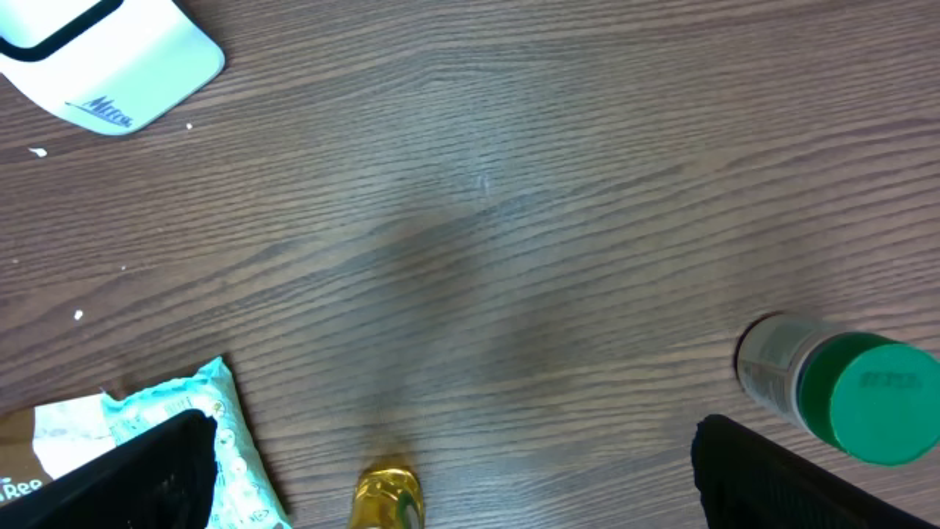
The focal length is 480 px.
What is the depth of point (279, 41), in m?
0.30
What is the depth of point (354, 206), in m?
0.31
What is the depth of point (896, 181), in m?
0.32
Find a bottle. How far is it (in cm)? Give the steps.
Position in the image: (843, 381)
Edges: (822, 439), (858, 332)
Apparent size = √((858 − 822)² + (439 − 332)²) = 113 px
True size ≈ 6.2 cm
Depth = focal length × true size ÷ apparent size = 480 × 6.2 ÷ 113 = 26.3 cm
